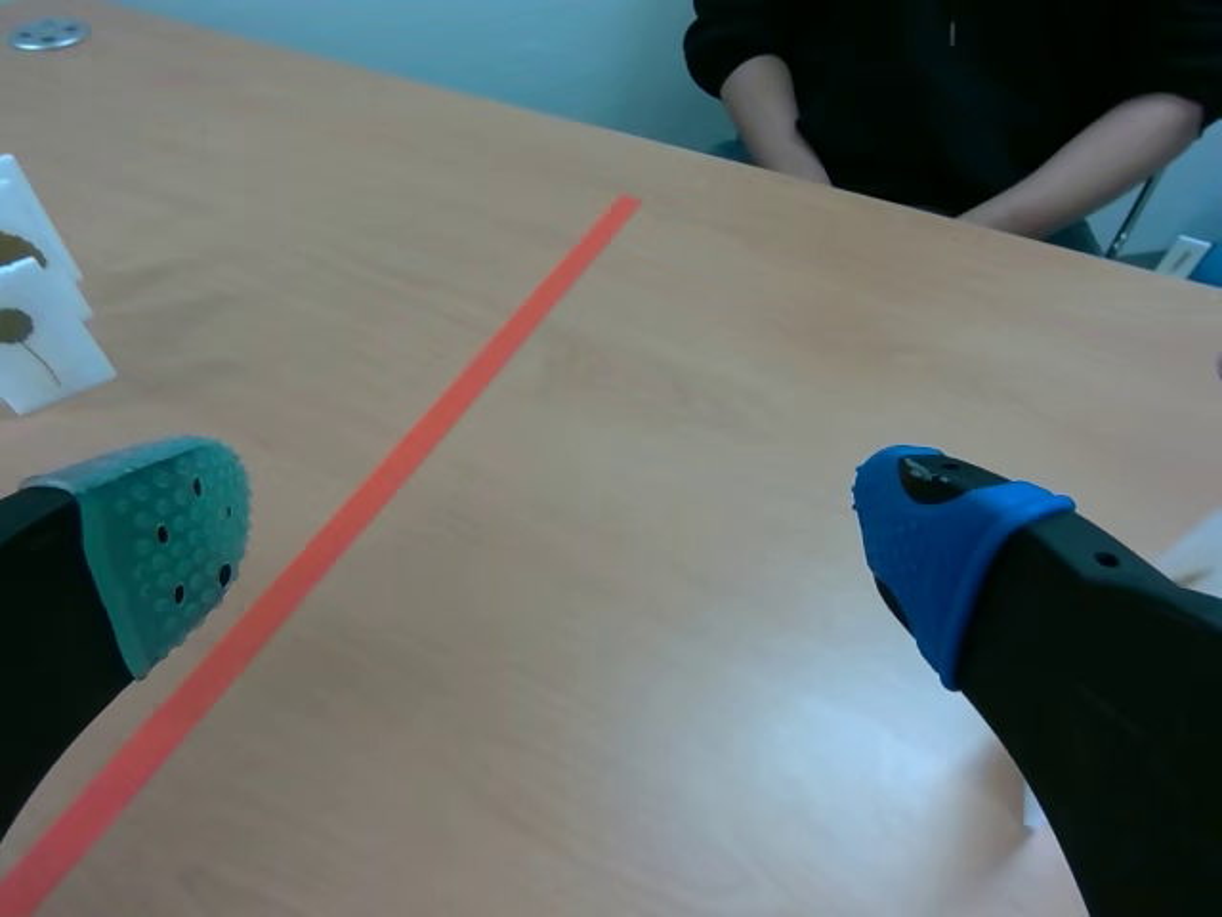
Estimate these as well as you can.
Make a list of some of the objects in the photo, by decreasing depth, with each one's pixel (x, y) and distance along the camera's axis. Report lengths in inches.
white object: [1184, 255]; 47.3 in
white card: [48, 354]; 17.1 in
white object: [1033, 816]; 12.2 in
red tape strip: [86, 820]; 11.8 in

